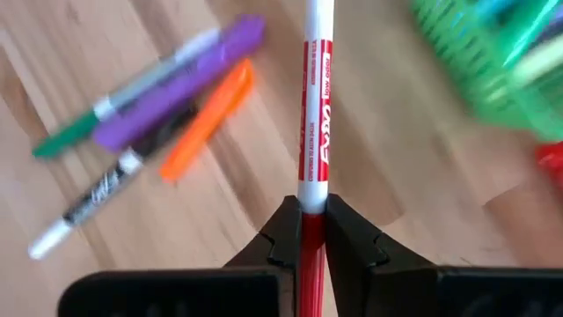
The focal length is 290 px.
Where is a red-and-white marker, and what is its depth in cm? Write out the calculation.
Pixel: (314, 106)
Edge pixels: (299, 157), (329, 159)
Apparent span = sqrt((329 - 299)^2 + (159 - 157)^2) = 30 px
True span ≈ 1.0 cm
Depth = focal length * true span / apparent span = 290 * 1.0 / 30 = 9.7 cm
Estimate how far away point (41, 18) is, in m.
0.184
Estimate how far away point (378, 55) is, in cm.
18.1
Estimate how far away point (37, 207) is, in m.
0.181
